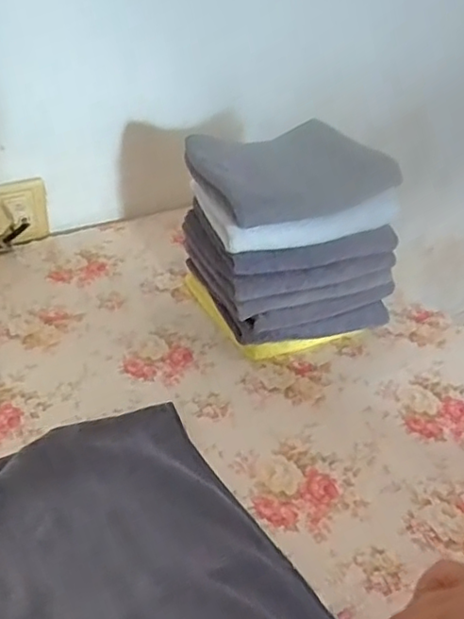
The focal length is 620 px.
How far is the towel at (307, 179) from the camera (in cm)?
64.0
